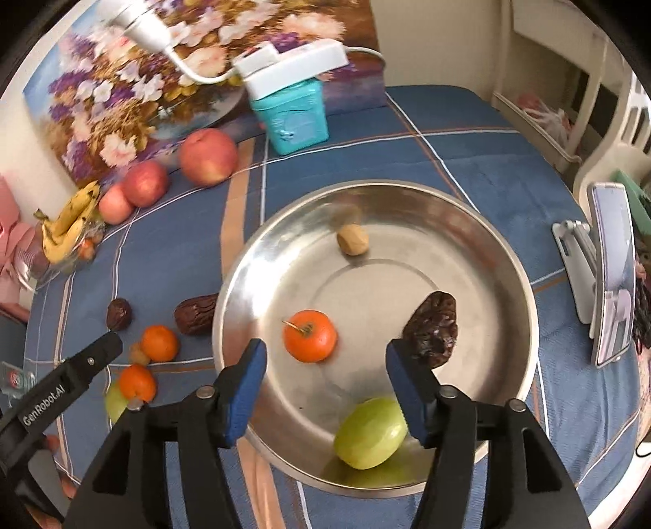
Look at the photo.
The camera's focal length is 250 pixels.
<question>Figure out whether the spot at [524, 232] or the spot at [322, 165] is nearer the camera.</question>
<answer>the spot at [524, 232]</answer>
<question>Which of these is closer to the viewer: the spot at [225, 158] or the spot at [138, 346]?</question>
<answer>the spot at [138, 346]</answer>
<question>How far does the camera sit from the spot at [348, 368]?</question>
<answer>7 inches</answer>
<question>What is the distance between the camera and the spot at [362, 322]?</question>
<answer>7 inches</answer>
<question>Distance of the spot at [390, 386] from the lens?</question>
<answer>6 inches</answer>
<question>distance the spot at [225, 158] and the spot at [138, 346]</question>
<answer>9 inches</answer>
<question>Find the real distance, not the image one, between the spot at [322, 165] and the spot at [390, 386].</question>
<answer>9 inches</answer>
